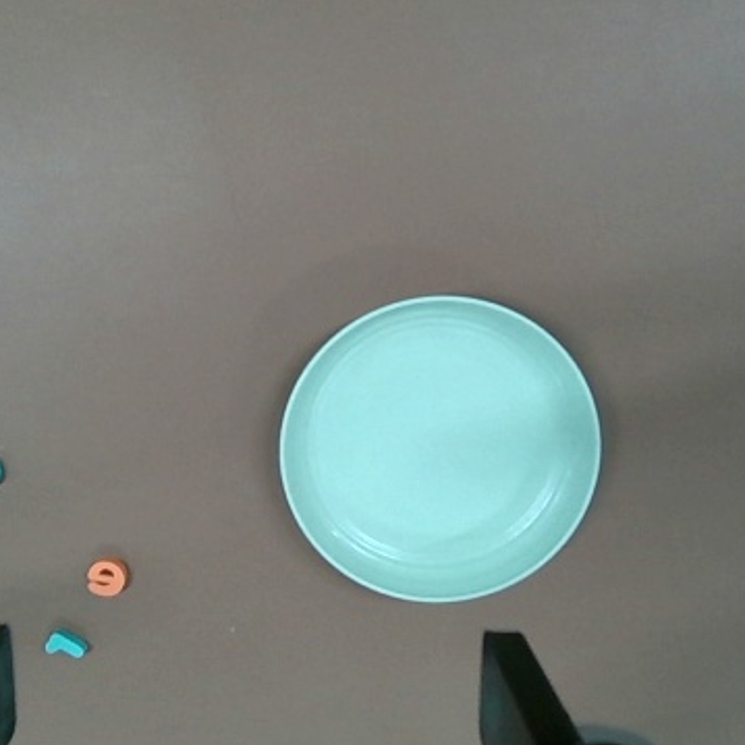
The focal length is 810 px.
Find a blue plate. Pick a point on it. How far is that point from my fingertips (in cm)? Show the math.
Where the fingertips would meet: pixel (255, 648), depth: about 16.4 cm
Blue plate: pixel (443, 445), depth: about 52.1 cm
Ahead = object depth - fingertip depth = 52.1 - 16.4 = 35.7 cm
Right of the fingertips: about 9.8 cm
Down from the fingertips: about -0.2 cm
Straight-line distance = sqrt(ahead^2 + right^2 + down^2) = sqrt(35.7^2 + 9.8^2 + (-0.2)^2) = 37.0 cm
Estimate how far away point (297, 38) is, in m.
0.481
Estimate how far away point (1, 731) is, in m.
0.143
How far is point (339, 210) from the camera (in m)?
0.499
